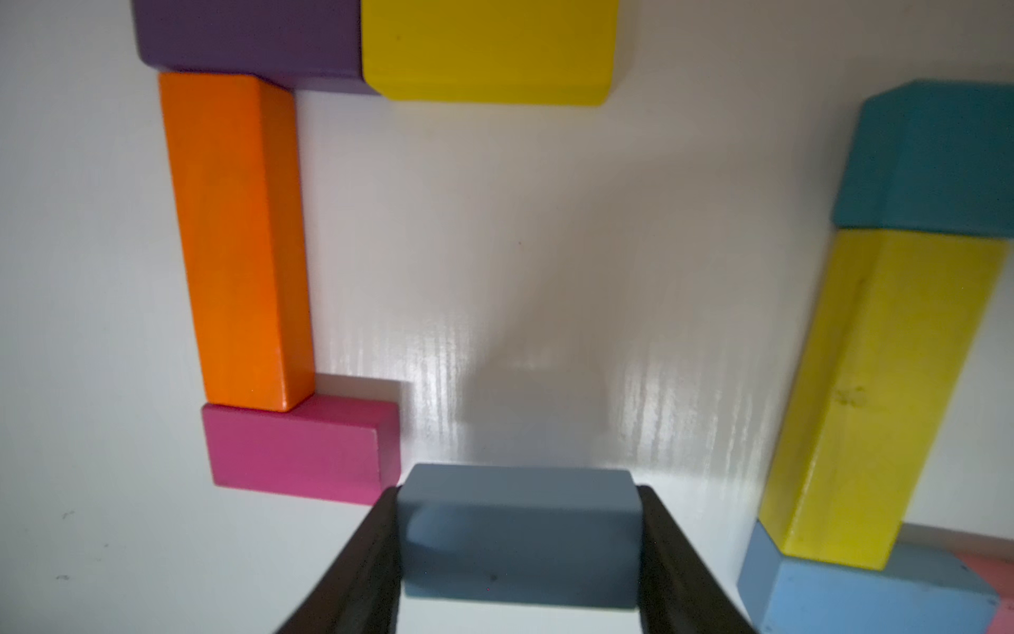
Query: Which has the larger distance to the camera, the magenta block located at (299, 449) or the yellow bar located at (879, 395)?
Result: magenta block
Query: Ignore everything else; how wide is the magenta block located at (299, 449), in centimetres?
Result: 3.1
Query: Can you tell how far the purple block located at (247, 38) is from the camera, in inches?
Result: 3.7
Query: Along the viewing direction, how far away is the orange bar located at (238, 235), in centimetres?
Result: 10.4
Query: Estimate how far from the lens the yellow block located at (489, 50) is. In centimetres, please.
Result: 9.0
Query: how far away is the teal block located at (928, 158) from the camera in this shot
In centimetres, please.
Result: 8.4
